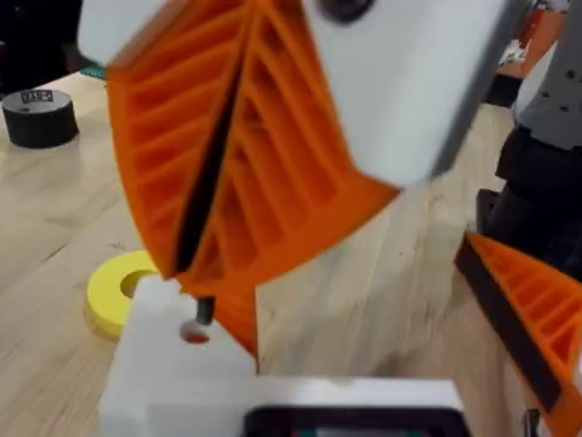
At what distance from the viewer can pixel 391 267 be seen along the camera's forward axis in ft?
1.479

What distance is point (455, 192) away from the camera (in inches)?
23.36

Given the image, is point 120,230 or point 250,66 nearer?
point 250,66

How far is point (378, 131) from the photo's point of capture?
0.284ft

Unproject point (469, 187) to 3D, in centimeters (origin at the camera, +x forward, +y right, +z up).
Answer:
(61.1, 23.6, 4.1)

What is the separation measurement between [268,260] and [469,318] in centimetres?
34.8

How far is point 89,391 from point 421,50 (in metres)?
0.305

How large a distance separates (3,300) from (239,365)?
12.60 inches

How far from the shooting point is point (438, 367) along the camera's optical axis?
1.173 feet

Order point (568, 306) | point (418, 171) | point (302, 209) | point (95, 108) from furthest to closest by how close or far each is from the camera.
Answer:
point (95, 108) → point (568, 306) → point (302, 209) → point (418, 171)

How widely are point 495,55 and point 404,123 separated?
0.74 inches

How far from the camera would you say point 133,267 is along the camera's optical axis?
1.227 feet

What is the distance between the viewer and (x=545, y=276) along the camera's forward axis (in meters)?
0.201

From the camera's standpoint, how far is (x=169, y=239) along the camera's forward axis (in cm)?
12.7

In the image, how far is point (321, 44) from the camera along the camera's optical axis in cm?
9.0

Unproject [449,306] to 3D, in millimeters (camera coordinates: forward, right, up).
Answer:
(417, 144, -80)

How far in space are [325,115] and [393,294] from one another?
344 millimetres

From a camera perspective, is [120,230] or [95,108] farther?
[95,108]

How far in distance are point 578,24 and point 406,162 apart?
351 millimetres

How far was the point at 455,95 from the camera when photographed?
0.080m

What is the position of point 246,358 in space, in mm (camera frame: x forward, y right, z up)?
(115, -12, -37)

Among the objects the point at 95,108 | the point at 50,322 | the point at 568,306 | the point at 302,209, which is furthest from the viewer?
the point at 95,108

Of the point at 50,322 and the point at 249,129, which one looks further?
the point at 50,322
